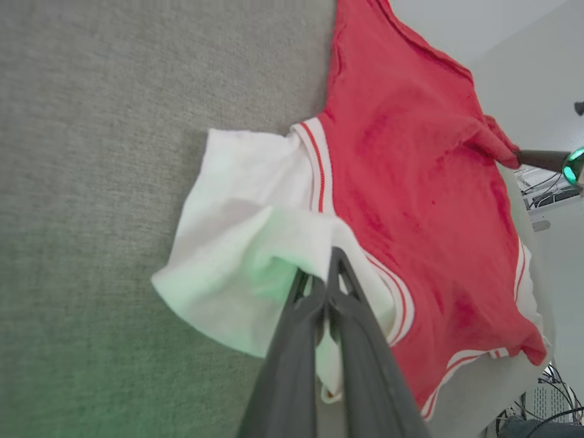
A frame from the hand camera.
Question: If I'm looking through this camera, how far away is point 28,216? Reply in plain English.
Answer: From the viewpoint of this photo, point 28,216 is 0.101 meters away.

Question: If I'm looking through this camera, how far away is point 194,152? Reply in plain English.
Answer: From the viewpoint of this photo, point 194,152 is 0.134 meters away.

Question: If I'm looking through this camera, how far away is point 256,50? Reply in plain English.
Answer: From the viewpoint of this photo, point 256,50 is 0.171 meters away.

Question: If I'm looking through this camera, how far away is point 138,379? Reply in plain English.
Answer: From the viewpoint of this photo, point 138,379 is 0.111 meters away.

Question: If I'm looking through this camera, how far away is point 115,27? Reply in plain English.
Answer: From the viewpoint of this photo, point 115,27 is 0.130 meters away.

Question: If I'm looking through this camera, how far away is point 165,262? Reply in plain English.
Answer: From the viewpoint of this photo, point 165,262 is 0.120 meters away.

